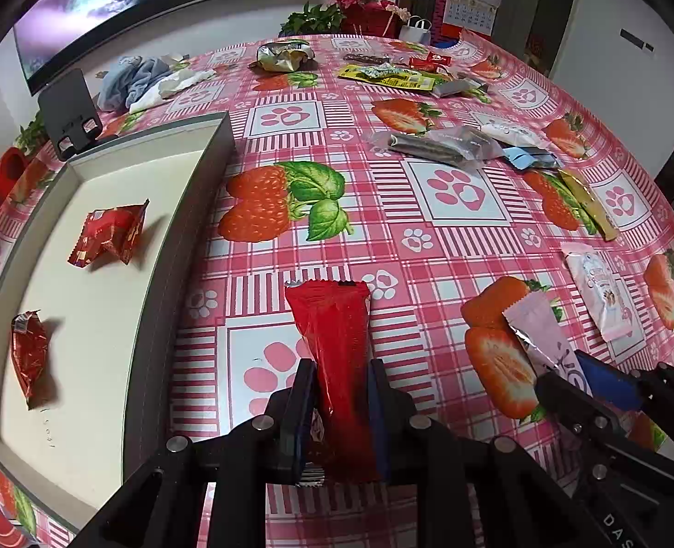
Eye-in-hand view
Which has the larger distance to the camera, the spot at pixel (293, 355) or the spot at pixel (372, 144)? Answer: The spot at pixel (372, 144).
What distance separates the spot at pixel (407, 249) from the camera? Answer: 16.3 cm.
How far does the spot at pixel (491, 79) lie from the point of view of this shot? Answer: 37.5 cm.
